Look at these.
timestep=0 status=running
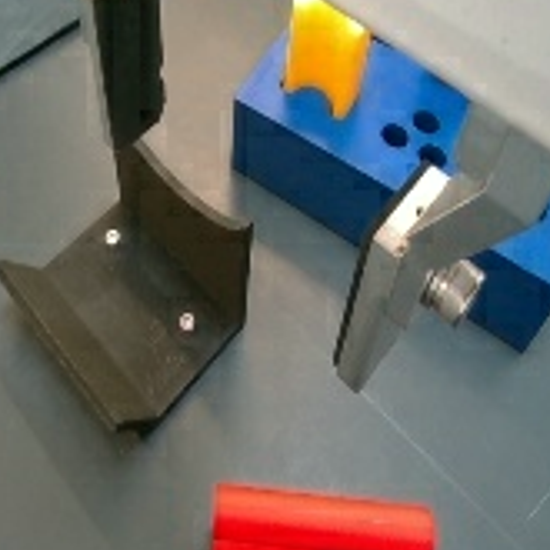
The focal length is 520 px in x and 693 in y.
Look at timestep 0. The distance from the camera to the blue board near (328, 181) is 36.9 cm.
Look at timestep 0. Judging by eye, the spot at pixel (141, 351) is 31.7 cm from the camera.
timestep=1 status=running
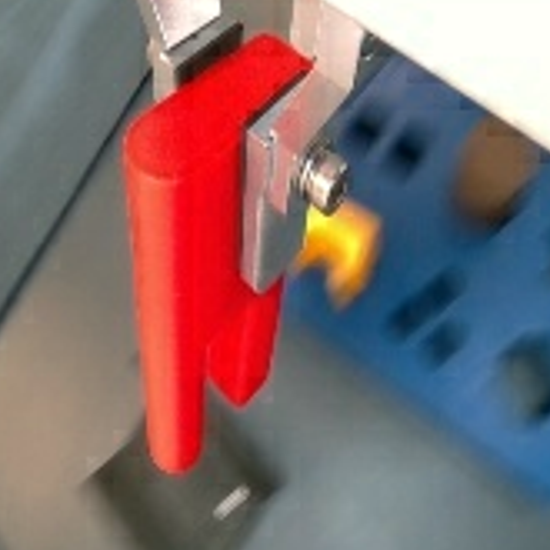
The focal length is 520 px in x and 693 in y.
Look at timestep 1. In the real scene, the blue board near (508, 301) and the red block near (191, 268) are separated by 28.3 cm, point to point.
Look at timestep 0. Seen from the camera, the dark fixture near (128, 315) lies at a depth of 32.8 cm.
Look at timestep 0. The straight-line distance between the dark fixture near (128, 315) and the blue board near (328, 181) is 15.2 cm.
